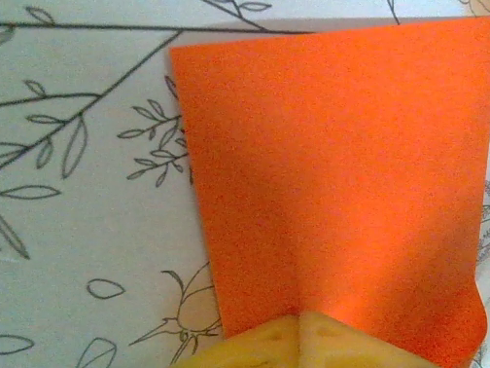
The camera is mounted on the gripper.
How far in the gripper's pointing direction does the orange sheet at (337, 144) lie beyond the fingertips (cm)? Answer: roughly 1.1 centimetres
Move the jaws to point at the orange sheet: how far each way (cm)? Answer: right 0.8 centimetres; up 4.5 centimetres
